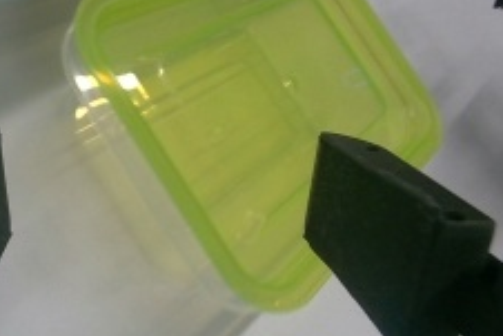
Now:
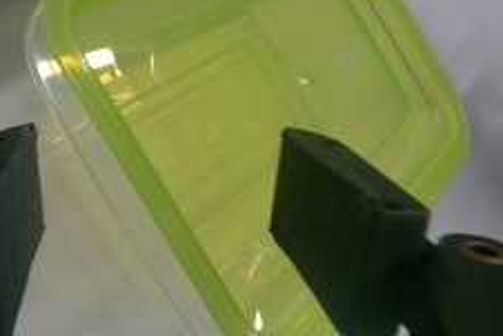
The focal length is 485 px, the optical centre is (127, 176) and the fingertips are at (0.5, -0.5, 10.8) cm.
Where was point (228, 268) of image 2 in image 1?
[235, 242]
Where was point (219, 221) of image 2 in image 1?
[226, 204]
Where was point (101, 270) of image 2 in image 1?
[121, 244]
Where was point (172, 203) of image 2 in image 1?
[187, 189]
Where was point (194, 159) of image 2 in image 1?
[203, 153]
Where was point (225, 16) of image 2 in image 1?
[224, 34]
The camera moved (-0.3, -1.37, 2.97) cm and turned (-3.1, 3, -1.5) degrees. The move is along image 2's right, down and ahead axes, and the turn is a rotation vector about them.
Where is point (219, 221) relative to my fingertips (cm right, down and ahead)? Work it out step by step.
Same point in image 1: (226, 204)
Lens distortion: small
Without the rotation = (226, 204) rotated by (3.1, -3, 1.5) degrees = (199, 180)
Parallax in y = 180 − 221 = -41 px
Pixels from centre = 180 − 176 = 4 px
Depth = (focal length × move down − pixels from centre × move ahead) / parallax = (485 × (-1.37) − 4 × 2.97) / (-41) = (-664.45 − 11.88) / (-41) = -676.33 / (-41) = 16.5 cm
Right of the camera = (x − centre x) × depth / focal length = (219 − 127) × 16.5 / 485 = 3.1 cm
Down from the camera = (y − centre y) × depth / focal length = (221 − 176) × 16.5 / 485 = 1.5 cm
From the fingertips = (right, down, depth) − fingertips = (3.1, 1.5, 16.5) − (0.5, -0.5, 10.8) = (2.6, 2.0, 5.7) cm
Would the fingertips close on that exact spot? no
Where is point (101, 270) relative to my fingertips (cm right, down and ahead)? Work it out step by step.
Same point in image 1: (121, 244)
Lens distortion: small
Without the rotation = (121, 244) rotated by (3.1, -3, 1.5) degrees = (94, 217)
Parallax in y = 217 − 270 = -53 px
Pixels from centre = 217 − 176 = 41 px
Depth = (focal length × move down − pixels from centre × move ahead) / parallax = (485 × (-1.37) − 41 × 2.97) / (-53) = (-664.45 − 121.77) / (-53) = -786.22 / (-53) = 14.8 cm
Right of the camera = (x − centre x) × depth / focal length = (101 − 127) × 14.8 / 485 = -0.8 cm
Down from the camera = (y − centre y) × depth / focal length = (270 − 176) × 14.8 / 485 = 2.9 cm
From the fingertips = (right, down, depth) − fingertips = (-0.8, 2.9, 14.8) − (0.5, -0.5, 10.8) = (-1.3, 3.4, 4.0) cm
Would the fingertips close on that exact spot? no
